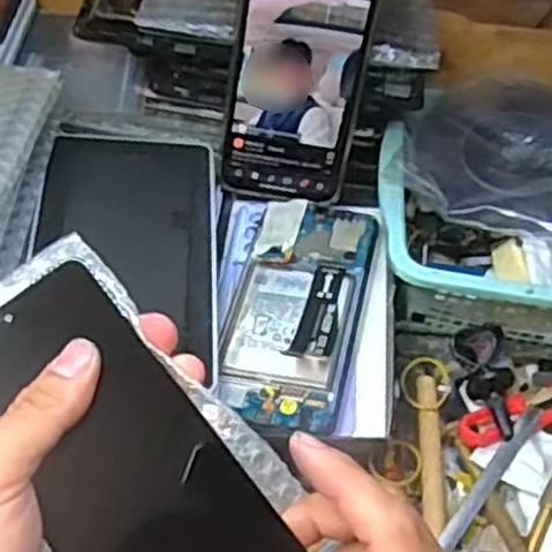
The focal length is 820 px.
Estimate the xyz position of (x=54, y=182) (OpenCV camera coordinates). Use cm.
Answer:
(-12.4, -5.2, 46.6)

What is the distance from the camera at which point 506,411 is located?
434mm

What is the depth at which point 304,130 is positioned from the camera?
1.588 feet

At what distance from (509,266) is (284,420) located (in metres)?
0.173

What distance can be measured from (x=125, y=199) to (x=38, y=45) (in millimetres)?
134

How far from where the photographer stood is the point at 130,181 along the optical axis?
0.480 meters

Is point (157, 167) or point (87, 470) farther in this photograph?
point (87, 470)

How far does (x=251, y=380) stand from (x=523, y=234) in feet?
0.598

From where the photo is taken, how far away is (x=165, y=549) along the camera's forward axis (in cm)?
64.5

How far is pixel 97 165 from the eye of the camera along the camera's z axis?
1.574ft

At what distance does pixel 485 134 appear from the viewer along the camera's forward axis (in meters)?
0.514

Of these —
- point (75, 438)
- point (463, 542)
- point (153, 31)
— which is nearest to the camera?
point (463, 542)

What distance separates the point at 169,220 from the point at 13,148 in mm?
100

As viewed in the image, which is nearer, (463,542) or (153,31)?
(463,542)

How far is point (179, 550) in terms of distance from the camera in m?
0.645

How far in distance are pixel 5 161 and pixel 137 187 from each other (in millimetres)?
92

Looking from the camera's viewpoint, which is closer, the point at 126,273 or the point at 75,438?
the point at 126,273

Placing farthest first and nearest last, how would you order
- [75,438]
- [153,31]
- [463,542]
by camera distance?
1. [75,438]
2. [153,31]
3. [463,542]

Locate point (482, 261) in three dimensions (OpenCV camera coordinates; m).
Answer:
(0.129, -0.009, 0.513)

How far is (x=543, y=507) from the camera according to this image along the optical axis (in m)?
0.412

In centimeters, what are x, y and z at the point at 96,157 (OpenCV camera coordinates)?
(-10.4, -6.9, 48.0)

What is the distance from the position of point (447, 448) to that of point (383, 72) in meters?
0.225

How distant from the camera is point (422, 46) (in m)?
0.470
